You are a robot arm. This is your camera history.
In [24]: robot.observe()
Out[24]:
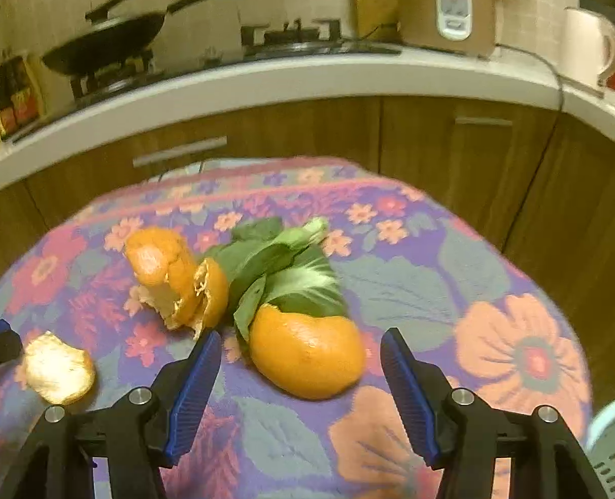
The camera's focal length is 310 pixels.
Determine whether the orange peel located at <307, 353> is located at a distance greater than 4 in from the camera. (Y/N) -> Y
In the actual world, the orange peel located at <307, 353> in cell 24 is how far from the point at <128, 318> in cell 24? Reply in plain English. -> Between the orange peel located at <307, 353> in cell 24 and the point at <128, 318> in cell 24, the distance is 5.9 in.
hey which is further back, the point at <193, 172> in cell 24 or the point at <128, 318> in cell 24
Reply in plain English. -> Given the point at <193, 172> in cell 24 and the point at <128, 318> in cell 24, the farther one from the lens is the point at <193, 172> in cell 24.
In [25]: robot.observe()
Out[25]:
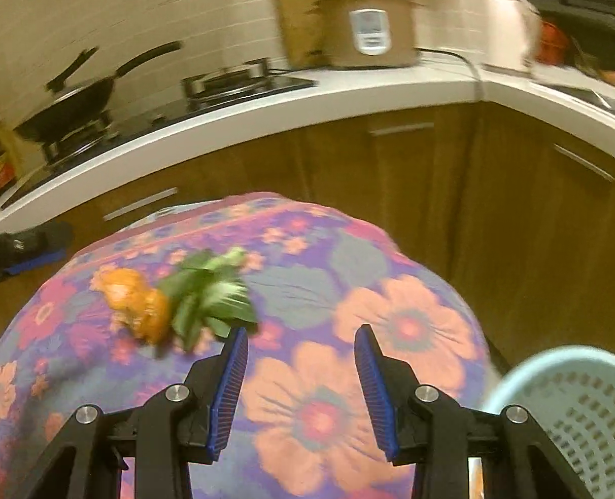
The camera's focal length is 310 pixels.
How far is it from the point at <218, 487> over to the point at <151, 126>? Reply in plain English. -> The distance from the point at <218, 487> to the point at <151, 126> is 22.0 in.
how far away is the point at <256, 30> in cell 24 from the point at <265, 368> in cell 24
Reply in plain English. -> Measured point to point, the point at <265, 368> in cell 24 and the point at <256, 30> in cell 24 are 27.0 in apart.
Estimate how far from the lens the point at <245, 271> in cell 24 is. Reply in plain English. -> Measured from the camera, the point at <245, 271> in cell 24 is 6.9 in away.
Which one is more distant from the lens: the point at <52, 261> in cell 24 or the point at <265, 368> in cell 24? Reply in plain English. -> Comparing the point at <265, 368> in cell 24 and the point at <52, 261> in cell 24, the more distant object is the point at <52, 261> in cell 24.
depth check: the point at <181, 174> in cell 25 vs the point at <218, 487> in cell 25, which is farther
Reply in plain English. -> Of the two, the point at <181, 174> in cell 25 and the point at <218, 487> in cell 25, the farther is the point at <181, 174> in cell 25.
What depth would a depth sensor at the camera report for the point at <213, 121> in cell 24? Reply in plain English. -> The camera sees the point at <213, 121> in cell 24 at a depth of 15.3 in.
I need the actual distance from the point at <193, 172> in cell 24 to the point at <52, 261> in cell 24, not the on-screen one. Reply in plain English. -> A straight line from the point at <193, 172> in cell 24 to the point at <52, 261> in cell 24 would be 8.4 in long.
